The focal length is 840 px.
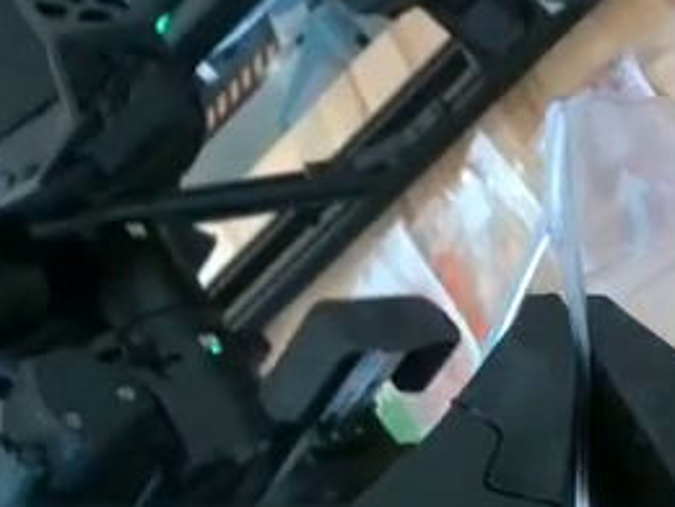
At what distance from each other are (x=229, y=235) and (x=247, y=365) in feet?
1.568

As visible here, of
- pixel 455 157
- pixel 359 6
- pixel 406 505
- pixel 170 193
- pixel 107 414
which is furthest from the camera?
pixel 455 157

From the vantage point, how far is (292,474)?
9.89 inches

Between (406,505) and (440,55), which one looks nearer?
(406,505)

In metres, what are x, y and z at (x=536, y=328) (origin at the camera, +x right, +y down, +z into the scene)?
(0.022, 0.008, 0.091)

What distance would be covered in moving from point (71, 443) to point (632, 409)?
201 mm

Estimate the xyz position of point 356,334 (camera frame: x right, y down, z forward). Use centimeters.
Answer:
(0.6, 2.2, 23.6)

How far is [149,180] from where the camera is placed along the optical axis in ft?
1.075

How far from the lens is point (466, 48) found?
22.67 inches

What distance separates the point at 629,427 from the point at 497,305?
1.361 ft

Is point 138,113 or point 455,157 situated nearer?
point 138,113

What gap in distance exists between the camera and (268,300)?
67.1 cm

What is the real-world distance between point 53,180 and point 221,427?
10.3 centimetres

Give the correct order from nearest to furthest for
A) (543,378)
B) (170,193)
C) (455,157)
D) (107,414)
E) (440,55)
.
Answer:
(543,378) → (107,414) → (170,193) → (455,157) → (440,55)

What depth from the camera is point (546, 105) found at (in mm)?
540

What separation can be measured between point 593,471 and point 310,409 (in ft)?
0.533

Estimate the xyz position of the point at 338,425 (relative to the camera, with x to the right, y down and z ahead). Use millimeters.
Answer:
(2, 49, 251)

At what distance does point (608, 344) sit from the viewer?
86 mm

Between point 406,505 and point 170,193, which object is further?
point 170,193

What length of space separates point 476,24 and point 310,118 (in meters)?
0.244

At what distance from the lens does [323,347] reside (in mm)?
236

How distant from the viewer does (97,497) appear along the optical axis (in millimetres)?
254

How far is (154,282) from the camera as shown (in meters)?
0.318
